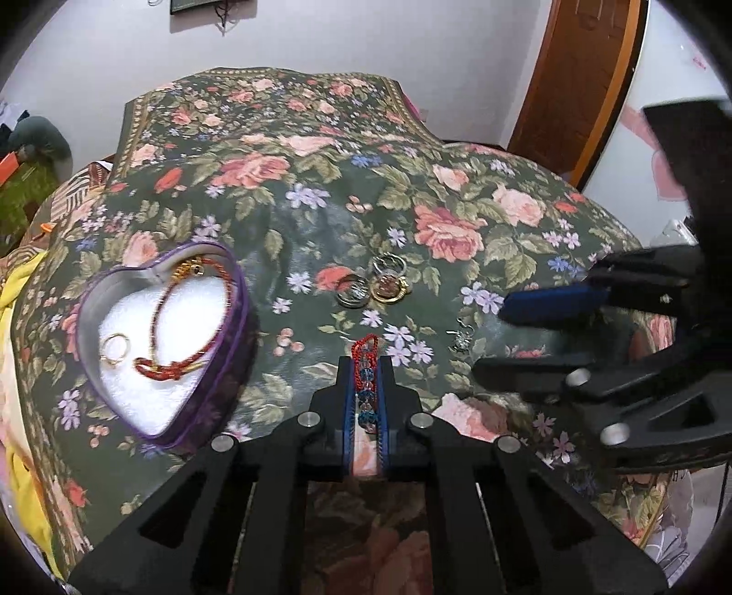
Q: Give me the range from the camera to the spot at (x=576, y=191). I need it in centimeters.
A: 23.1cm.
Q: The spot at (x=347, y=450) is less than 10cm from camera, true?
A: Yes.
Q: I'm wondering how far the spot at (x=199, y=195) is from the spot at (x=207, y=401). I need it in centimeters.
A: 15.1cm.
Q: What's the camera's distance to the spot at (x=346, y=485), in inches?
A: 3.8in.
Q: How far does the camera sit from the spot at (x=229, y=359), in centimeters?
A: 10.5cm.
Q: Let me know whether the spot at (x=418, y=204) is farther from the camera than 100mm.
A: Yes.
